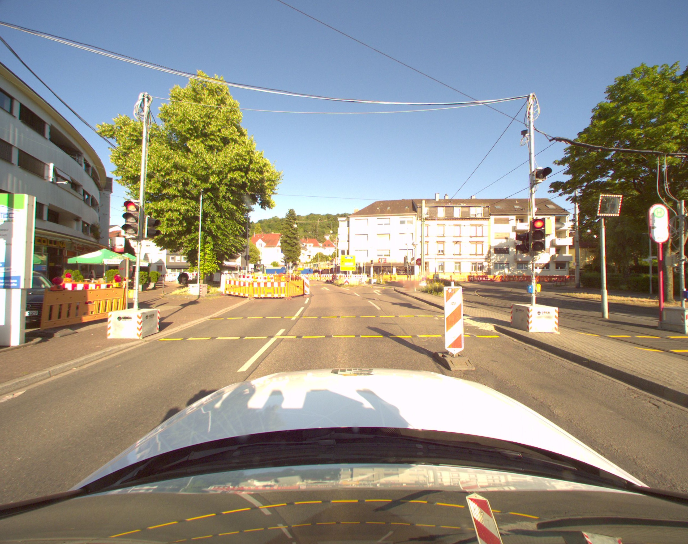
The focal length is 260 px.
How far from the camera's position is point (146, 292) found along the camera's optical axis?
17.6 m

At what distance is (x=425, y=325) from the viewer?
291 inches

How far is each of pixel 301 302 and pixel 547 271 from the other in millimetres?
50231

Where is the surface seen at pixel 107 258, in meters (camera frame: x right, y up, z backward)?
(-15.34, 0.73, -16.40)

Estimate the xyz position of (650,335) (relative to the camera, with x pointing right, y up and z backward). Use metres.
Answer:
(7.90, -1.66, -6.73)

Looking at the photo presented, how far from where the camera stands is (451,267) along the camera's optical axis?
1853 inches

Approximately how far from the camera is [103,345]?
5.52 m

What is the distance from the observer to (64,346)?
5324mm

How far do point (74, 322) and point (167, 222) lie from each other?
8.70 metres

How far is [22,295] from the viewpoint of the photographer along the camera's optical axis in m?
5.28

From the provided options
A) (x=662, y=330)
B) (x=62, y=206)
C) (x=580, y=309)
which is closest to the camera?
(x=662, y=330)

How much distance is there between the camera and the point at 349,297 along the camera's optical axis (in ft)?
53.4

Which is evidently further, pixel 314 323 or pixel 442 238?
pixel 442 238

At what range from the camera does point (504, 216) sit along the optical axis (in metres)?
46.8

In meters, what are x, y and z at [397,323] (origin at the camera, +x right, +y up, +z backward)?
(1.44, -1.55, -7.65)

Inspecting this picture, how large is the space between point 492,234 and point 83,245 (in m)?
53.7

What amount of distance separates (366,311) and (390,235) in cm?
4009

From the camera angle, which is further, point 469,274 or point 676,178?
point 469,274

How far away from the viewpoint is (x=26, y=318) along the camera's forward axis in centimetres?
527

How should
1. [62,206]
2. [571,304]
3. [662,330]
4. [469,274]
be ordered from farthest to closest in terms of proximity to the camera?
[469,274] > [62,206] > [571,304] > [662,330]

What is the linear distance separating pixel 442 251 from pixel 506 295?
30.8 m

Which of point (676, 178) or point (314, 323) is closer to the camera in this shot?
point (314, 323)

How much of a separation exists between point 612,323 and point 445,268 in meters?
40.1
